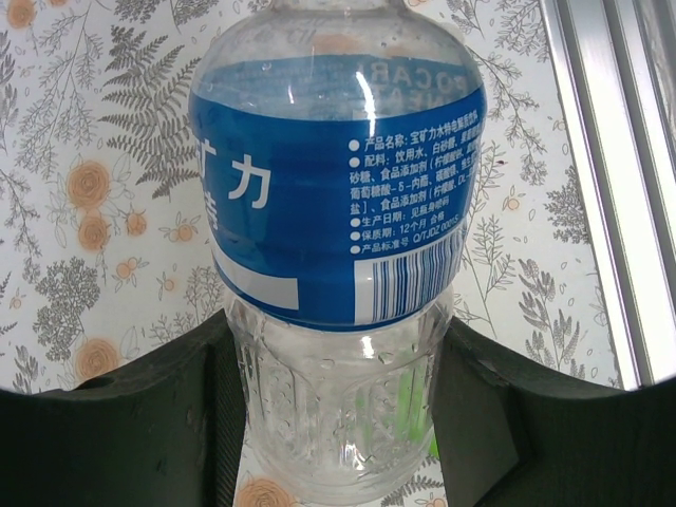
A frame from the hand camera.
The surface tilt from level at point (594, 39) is 0°.
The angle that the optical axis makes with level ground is 80°.
